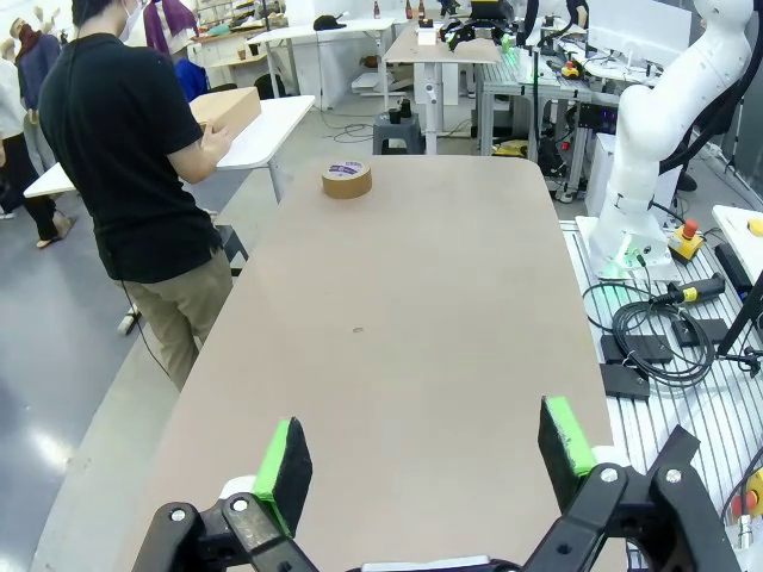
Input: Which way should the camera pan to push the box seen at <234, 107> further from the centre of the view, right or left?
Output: right
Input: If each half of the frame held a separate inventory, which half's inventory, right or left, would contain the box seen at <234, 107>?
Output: left
